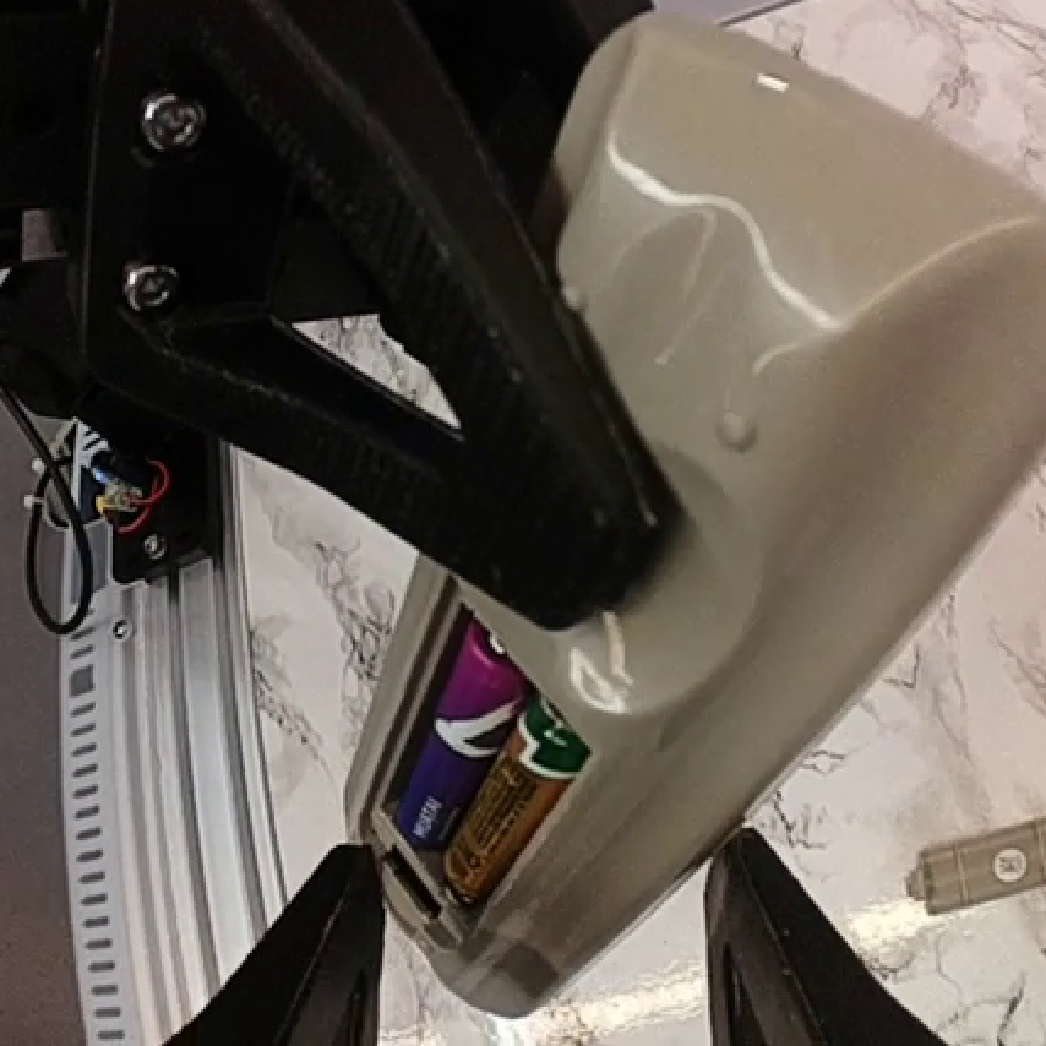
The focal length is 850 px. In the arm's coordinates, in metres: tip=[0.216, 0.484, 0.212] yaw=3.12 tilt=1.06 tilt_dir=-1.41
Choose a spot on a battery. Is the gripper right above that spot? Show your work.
Battery: at (483, 692)
Where the gripper would land: (545, 874)
Offset right in the picture ~ 0.000 m
Offset up in the picture ~ 0.018 m
Picture right, in the arm's axes = (cos(yaw), sin(yaw)) = (cos(3.12), sin(3.12)) = (-1.000, 0.022)
Picture up, in the arm's axes = (-sin(yaw), cos(yaw)) = (-0.022, -1.000)
Move = offset right * picture right + offset up * picture up = 0.000 * (-1.000, 0.022) + 0.018 * (-0.022, -1.000) = (0.000, -0.018) m
New position = tip + move = (0.216, 0.484) + (0.000, -0.018) = (0.216, 0.466) m
Distance to move = sqrt(0.000**2 + (-0.018)**2) = 0.018 m
Lined up (within 0.02 m)? 0.018 < 0.02, so yes
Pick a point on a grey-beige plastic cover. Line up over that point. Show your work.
Grey-beige plastic cover: at (848, 324)
Where the gripper would land: (545, 874)
Offset right in the picture ~ 0.038 m
Offset up in the picture ~ 0.026 m
Picture right, in the arm's axes = (cos(yaw), sin(yaw)) = (cos(3.12), sin(3.12)) = (-1.000, 0.022)
Picture up, in the arm's axes = (-sin(yaw), cos(yaw)) = (-0.022, -1.000)
Move = offset right * picture right + offset up * picture up = 0.038 * (-1.000, 0.022) + 0.026 * (-0.022, -1.000) = (-0.039, -0.025) m
New position = tip + move = (0.216, 0.484) + (-0.039, -0.025) = (0.177, 0.459) m
Distance to move = sqrt((-0.039)**2 + (-0.025)**2) = 0.046 m
Lined up before moving (within 0.02 m)? 0.046 >= 0.02, so no
